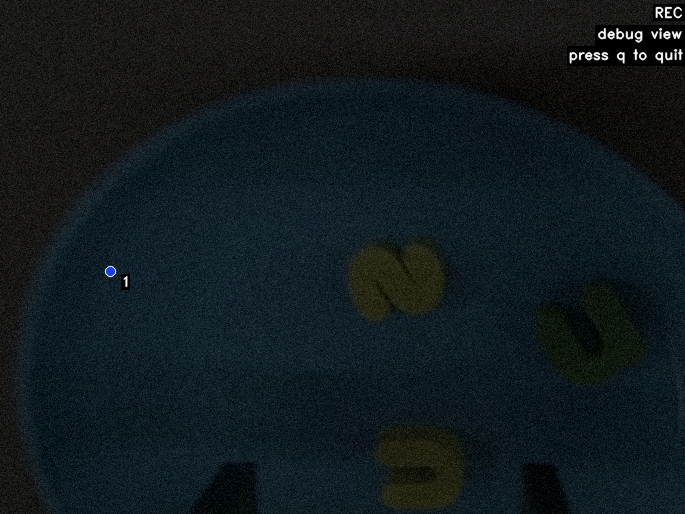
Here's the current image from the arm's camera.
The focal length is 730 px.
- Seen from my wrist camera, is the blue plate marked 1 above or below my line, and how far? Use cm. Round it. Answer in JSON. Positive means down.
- {"down_cm": -5}
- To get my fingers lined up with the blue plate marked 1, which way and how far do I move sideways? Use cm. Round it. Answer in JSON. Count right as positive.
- {"right_cm": -7}
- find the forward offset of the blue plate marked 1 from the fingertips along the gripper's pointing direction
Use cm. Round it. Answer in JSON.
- {"result_cm": 3}
